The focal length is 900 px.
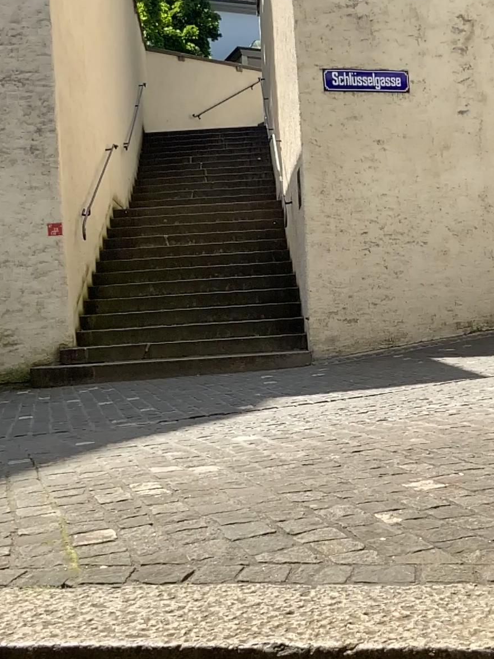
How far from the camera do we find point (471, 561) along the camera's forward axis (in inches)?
62.7

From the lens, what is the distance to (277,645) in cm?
127

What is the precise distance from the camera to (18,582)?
5.44 ft

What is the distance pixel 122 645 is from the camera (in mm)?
1311

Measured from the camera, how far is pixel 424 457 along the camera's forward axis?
2669 millimetres

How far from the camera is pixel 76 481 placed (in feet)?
8.46

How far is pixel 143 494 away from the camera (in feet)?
7.70

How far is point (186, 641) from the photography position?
1.30 metres

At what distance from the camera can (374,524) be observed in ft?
6.23
